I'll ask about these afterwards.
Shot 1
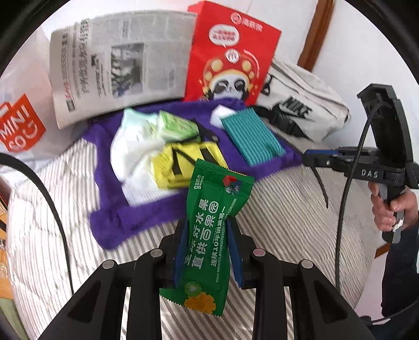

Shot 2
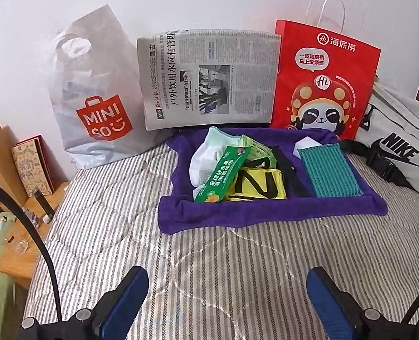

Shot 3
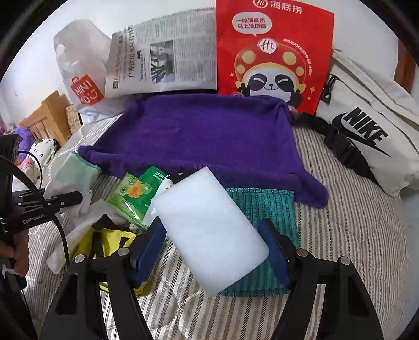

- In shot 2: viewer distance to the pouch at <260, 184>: 13.4 in
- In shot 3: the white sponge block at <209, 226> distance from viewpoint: 3.8 in
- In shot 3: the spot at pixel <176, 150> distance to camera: 9.9 in
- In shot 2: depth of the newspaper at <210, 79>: 16.3 in
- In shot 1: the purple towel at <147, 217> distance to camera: 6.6 in
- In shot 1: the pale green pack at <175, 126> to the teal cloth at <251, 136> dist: 5.6 in
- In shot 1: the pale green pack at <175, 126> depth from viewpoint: 9.1 in
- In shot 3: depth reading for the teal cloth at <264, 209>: 6.5 in
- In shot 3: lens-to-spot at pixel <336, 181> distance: 8.2 in
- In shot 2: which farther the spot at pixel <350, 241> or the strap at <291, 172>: the strap at <291, 172>
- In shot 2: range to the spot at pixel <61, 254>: 11.0 in
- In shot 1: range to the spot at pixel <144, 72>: 9.2 in
